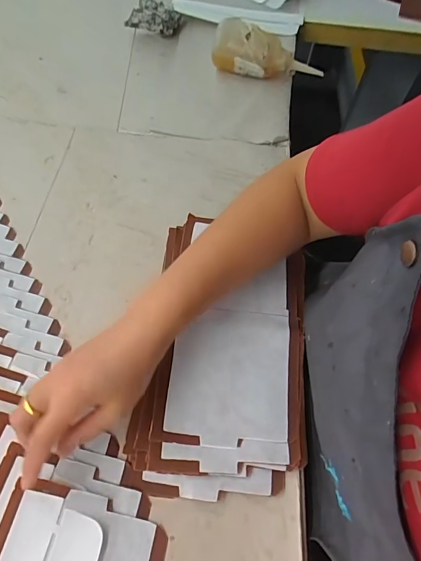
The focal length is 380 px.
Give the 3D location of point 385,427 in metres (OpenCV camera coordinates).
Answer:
(0.088, 0.074, 0.193)

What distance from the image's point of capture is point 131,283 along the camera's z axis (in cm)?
41.3

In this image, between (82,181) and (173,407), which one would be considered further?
(82,181)

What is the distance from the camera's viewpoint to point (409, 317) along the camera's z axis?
195mm

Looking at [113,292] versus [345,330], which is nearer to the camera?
[345,330]

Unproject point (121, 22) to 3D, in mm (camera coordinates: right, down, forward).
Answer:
(-144, -418, 621)

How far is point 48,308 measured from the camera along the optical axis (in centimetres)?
39.4

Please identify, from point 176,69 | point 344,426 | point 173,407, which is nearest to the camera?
point 344,426

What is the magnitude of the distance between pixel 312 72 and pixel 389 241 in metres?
0.432

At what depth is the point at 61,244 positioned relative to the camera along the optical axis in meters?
0.437

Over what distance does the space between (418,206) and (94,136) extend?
43.4 centimetres

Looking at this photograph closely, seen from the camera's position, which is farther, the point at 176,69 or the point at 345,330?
the point at 176,69

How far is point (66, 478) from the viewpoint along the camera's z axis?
0.312 meters

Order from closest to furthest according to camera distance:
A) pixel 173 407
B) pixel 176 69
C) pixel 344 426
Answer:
pixel 344 426
pixel 173 407
pixel 176 69

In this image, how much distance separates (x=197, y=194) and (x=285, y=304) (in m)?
0.190

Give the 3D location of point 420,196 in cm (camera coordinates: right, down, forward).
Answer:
(12.4, -5.0, 22.7)

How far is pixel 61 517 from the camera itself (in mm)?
294

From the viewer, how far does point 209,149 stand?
52.2cm

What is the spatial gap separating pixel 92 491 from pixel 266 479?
0.460ft

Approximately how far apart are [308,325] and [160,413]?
148 millimetres

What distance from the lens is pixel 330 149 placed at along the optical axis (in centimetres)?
31.2

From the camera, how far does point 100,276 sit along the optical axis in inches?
16.39

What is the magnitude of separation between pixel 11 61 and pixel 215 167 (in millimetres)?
376
